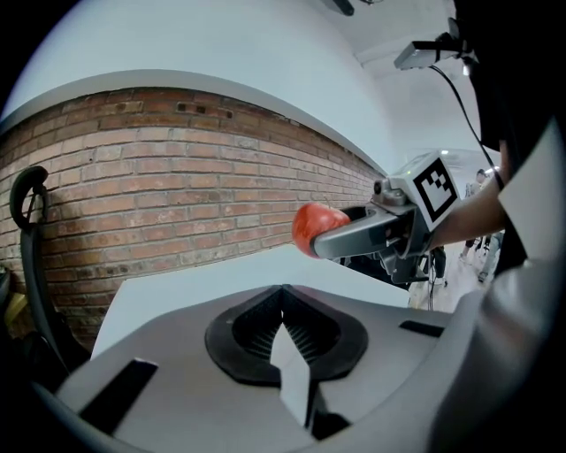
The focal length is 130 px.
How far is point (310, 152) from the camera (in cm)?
77.0
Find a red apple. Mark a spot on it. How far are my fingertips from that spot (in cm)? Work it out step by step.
Where the fingertips would meet: at (291, 286), depth: about 11.0 cm
Red apple: at (311, 228), depth: about 15.0 cm
Ahead = object depth - fingertip depth = 15.0 - 11.0 = 4.0 cm
Right of the fingertips: about 2.5 cm
Down from the fingertips: about -4.9 cm
Straight-line distance = sqrt(ahead^2 + right^2 + down^2) = sqrt(4.0^2 + 2.5^2 + (-4.9)^2) = 6.8 cm
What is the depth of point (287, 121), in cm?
62.6
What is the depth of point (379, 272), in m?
1.065
